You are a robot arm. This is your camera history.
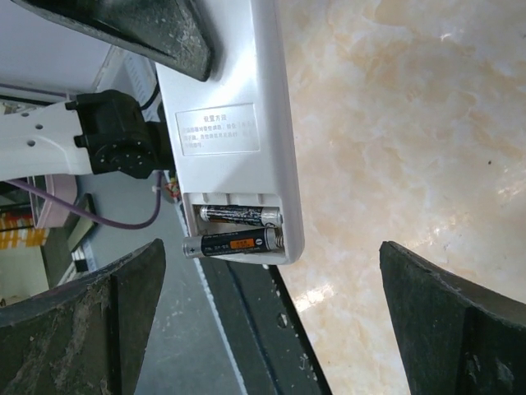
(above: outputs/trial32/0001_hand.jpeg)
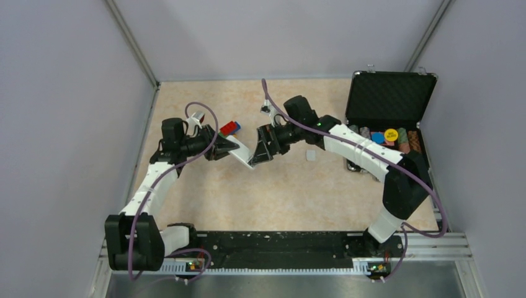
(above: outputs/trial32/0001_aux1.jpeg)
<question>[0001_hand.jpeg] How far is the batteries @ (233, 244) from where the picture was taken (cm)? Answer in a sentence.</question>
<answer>The batteries @ (233, 244) sit about 15.2 cm away.</answer>
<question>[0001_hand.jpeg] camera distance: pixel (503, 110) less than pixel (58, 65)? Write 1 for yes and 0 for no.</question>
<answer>1</answer>
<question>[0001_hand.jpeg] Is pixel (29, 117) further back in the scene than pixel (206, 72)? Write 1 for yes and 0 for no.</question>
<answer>1</answer>
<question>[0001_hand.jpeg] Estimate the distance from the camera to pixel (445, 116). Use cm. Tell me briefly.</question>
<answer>Looks like 26.8 cm.</answer>
